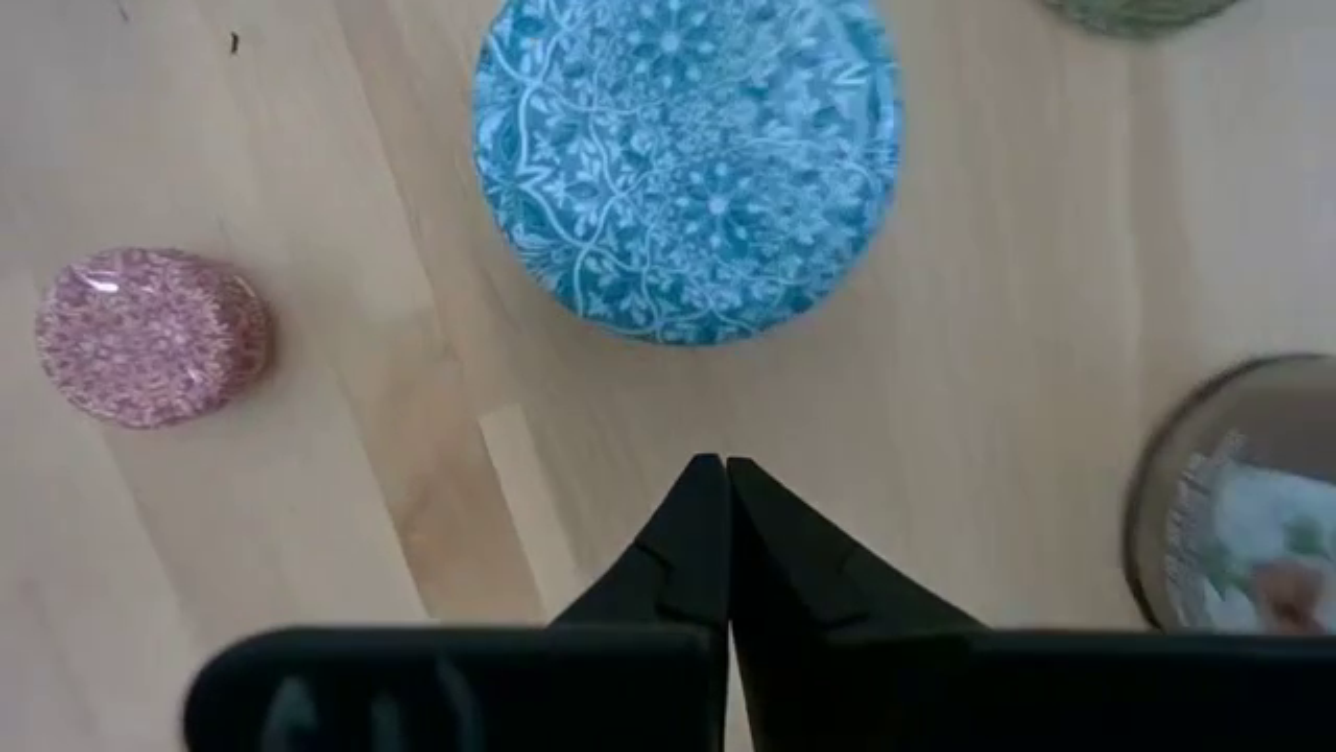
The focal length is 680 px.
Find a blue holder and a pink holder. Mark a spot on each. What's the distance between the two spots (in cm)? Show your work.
Blue holder: at (685, 161), depth ≈ 8.5 cm
Pink holder: at (153, 337), depth ≈ 22.7 cm
Difference in the image plane ≈ 17.6 cm
Depth difference = 22.7 - 8.5 = 14.2 cm
Total distance = sqrt(difference in the image plane^2 + depth difference^2) = sqrt(17.6^2 + 14.2^2) = 22.6 cm
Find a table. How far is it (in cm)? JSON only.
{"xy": [418, 521], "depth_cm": 28.3}
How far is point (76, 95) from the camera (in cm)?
25.0
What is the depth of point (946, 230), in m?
0.140
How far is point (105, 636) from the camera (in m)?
0.277
